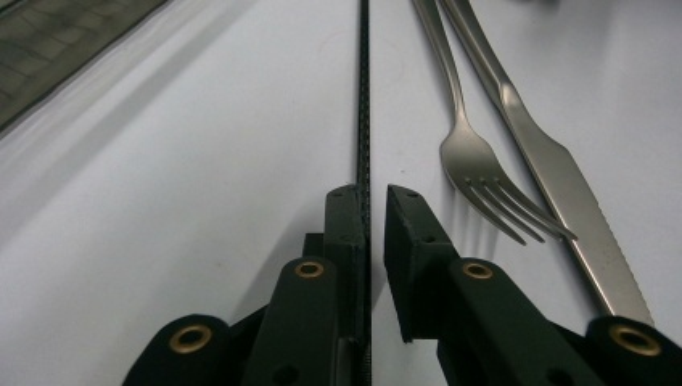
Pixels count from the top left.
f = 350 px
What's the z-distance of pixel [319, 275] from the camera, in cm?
roughly 6.5 centimetres
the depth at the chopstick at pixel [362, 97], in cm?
roughly 14.5 centimetres
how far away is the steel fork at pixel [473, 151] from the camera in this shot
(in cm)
roughly 13.6 centimetres
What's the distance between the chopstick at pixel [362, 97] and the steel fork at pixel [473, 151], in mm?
roughly 50 millimetres
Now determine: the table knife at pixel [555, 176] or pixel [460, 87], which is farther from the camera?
pixel [460, 87]
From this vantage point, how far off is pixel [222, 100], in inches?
roughly 5.4 inches
